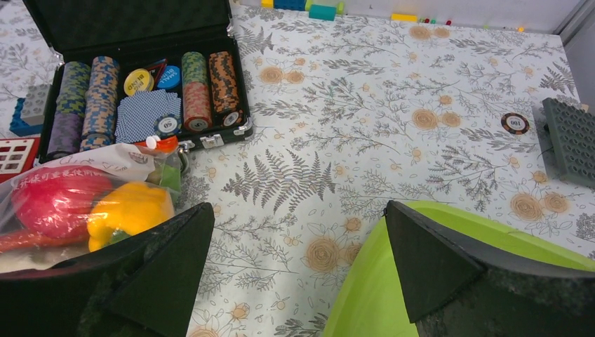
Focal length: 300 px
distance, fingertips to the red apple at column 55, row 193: 264 millimetres
